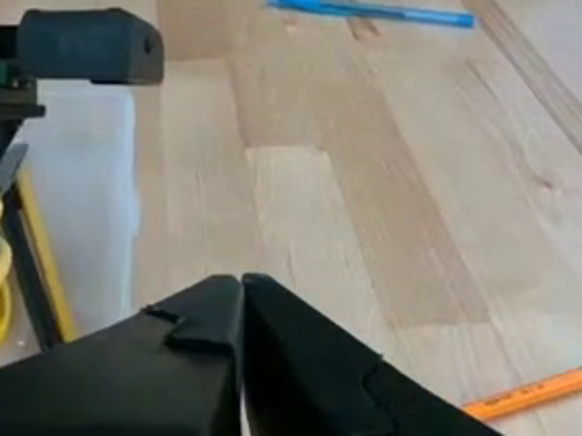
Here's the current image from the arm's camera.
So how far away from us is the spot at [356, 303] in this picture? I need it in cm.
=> 31.8
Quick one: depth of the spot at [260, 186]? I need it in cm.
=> 36.9
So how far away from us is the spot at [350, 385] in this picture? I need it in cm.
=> 7.2
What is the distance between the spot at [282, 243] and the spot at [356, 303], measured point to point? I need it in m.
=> 0.048
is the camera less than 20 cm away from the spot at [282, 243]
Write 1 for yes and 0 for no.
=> 0
